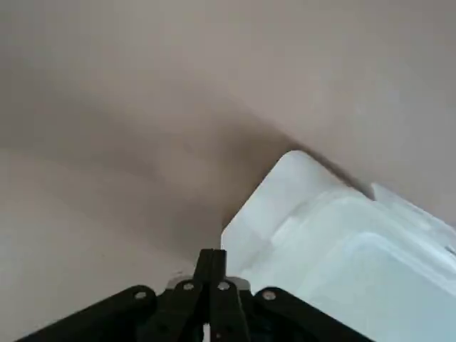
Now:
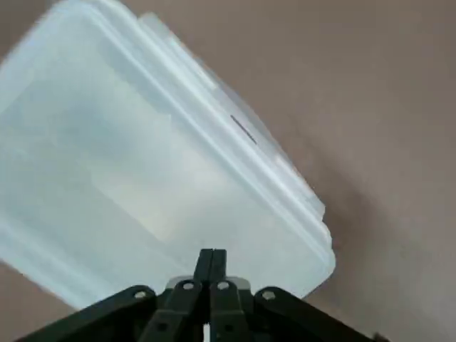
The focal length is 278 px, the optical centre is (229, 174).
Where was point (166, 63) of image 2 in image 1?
[400, 231]
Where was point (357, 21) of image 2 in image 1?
out of view
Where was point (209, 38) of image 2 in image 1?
[354, 127]
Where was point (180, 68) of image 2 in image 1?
[408, 229]
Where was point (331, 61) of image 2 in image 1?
out of view
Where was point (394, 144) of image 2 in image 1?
out of view
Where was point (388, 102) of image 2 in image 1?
out of view
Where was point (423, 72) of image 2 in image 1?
out of view
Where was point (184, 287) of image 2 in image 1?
on the gripper
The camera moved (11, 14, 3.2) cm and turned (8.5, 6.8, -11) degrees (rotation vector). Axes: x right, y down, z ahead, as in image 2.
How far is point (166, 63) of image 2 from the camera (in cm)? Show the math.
Match in image 1: (400, 231)
Lens distortion: small
Without the rotation = (400, 231) rotated by (-8.5, -6.8, 11) degrees = (347, 299)
Disparity in y = 299 − 63 = 236 px
Pixels from centre = 299 − 174 = 125 px
Depth = (focal length × move down − pixels from centre × move ahead) / disparity = (278 × 14 − 125 × 3.2) / 236 = (3892 − 400) / 236 = 3492 / 236 = 14.8 cm
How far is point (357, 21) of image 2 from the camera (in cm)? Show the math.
Match in image 1: out of view, so can't triangulate
Estimated depth ≈ 26.1 cm
